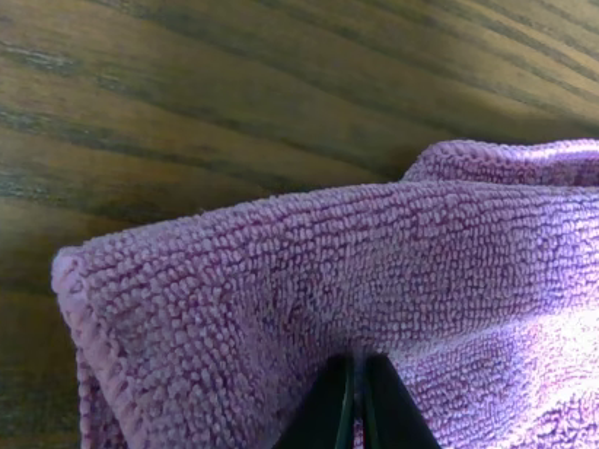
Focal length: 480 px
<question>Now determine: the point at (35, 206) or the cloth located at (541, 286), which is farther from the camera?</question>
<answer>The cloth located at (541, 286)</answer>
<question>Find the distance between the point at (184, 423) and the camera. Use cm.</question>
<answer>8.0 centimetres</answer>
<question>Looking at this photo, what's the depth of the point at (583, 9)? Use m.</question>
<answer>0.117 metres</answer>
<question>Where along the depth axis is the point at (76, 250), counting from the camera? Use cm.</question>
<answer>7.7 centimetres</answer>
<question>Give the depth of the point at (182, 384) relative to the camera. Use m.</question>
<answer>0.080 metres</answer>
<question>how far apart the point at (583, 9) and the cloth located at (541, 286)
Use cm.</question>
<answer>7.7 centimetres</answer>
